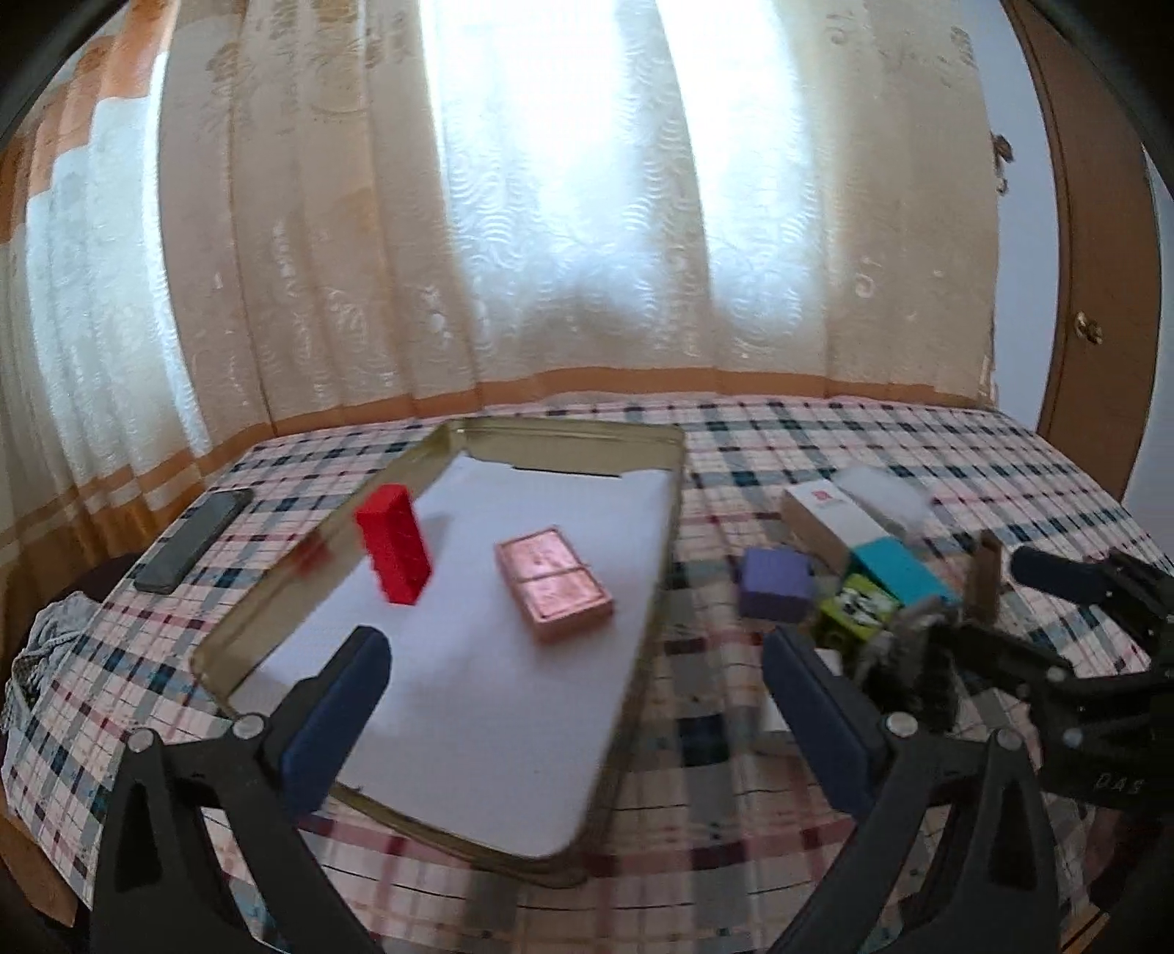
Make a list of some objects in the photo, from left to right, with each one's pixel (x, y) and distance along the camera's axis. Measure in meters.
1. red block: [386, 520], 0.214 m
2. shallow tray: [486, 744], 0.166 m
3. pink box: [559, 596], 0.219 m
4. purple box: [777, 584], 0.215 m
5. green box: [861, 608], 0.177 m

